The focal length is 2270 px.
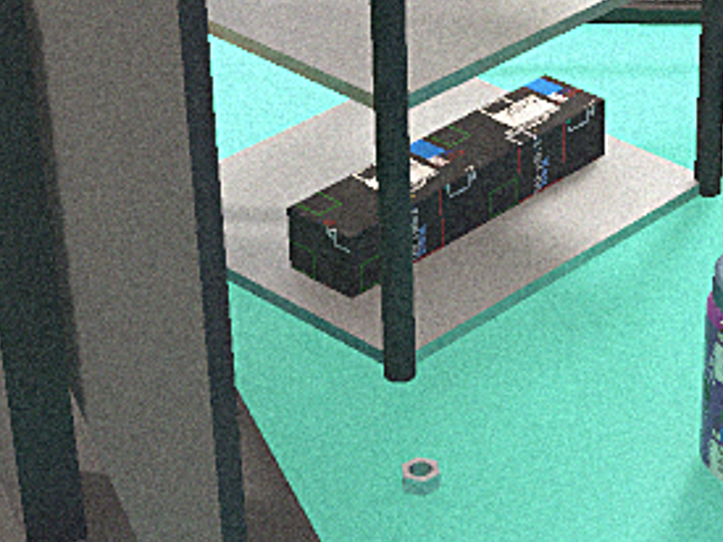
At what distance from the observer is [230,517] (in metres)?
0.717

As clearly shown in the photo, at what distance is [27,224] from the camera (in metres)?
0.912

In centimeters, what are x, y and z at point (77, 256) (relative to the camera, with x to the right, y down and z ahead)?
(-10.6, -0.6, 87.6)

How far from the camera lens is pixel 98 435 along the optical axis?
3.014 ft

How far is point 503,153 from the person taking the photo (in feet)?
3.928

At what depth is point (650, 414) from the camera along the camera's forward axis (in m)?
1.071

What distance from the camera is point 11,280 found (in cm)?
92.2

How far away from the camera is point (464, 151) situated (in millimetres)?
1200

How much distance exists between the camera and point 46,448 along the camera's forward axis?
96.8 cm

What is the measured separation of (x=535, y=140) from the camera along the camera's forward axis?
47.74 inches

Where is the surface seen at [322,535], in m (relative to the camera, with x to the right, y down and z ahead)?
(-0.016, 0.115, 1.008)
